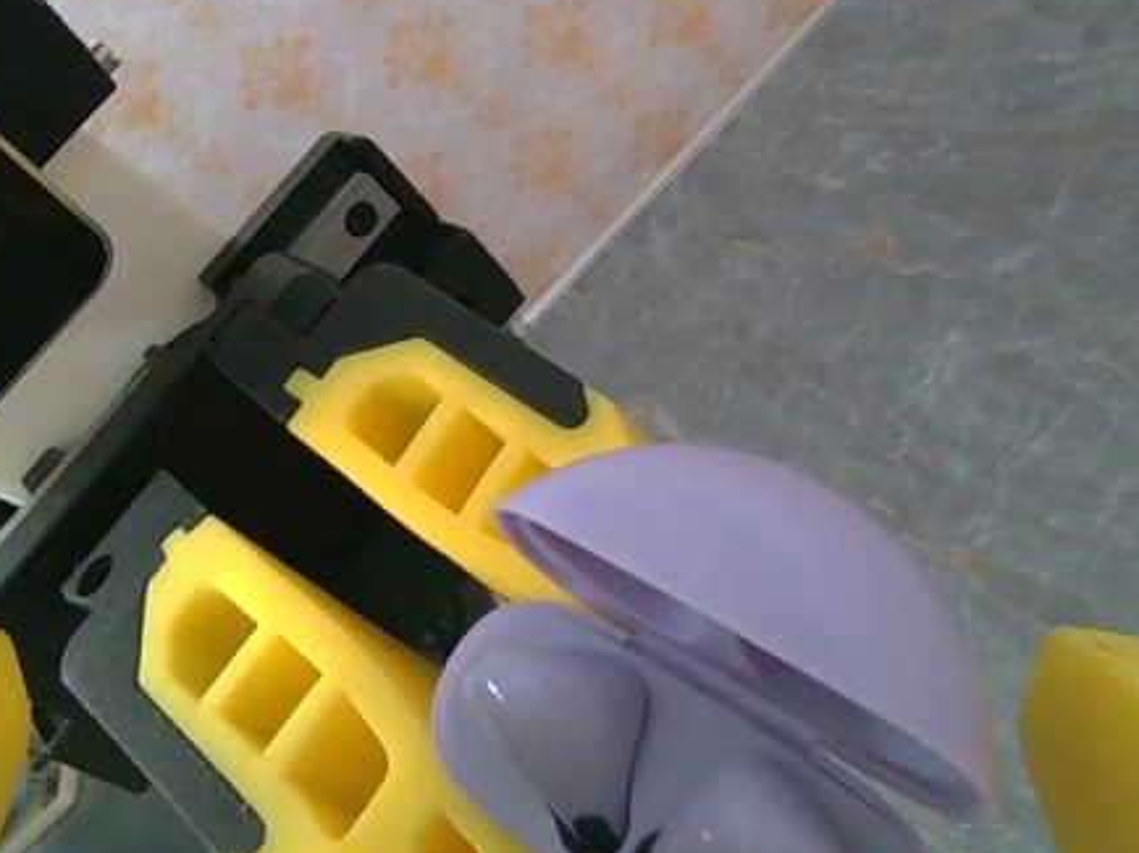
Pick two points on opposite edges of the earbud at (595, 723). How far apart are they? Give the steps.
Actual size ≈ 1.3 cm
Opposite edges: (522, 772), (647, 689)
Apparent size = √((647 - 522)² + (772 - 689)²) = 150 px
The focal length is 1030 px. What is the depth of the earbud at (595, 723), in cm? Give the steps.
Distance = focal length × actual size / apparent size = 1030 × 1.3 / 150 = 8.9 cm
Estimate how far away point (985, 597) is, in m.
0.404
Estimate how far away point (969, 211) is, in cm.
50.5
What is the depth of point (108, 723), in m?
0.118
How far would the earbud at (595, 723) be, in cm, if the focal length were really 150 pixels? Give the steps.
Distance = focal length × actual size / apparent size = 150 × 1.3 / 150 = 1.3 cm
